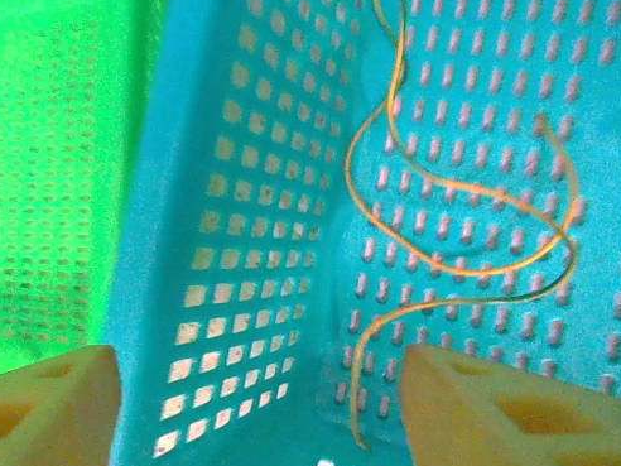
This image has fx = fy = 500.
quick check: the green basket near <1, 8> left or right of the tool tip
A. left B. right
A
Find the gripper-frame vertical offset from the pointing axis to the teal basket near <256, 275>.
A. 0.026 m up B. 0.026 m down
B
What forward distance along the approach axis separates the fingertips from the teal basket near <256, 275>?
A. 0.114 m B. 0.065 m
B
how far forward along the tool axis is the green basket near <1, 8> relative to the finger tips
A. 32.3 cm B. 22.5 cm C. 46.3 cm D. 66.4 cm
B
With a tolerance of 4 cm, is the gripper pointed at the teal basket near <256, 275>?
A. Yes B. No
A
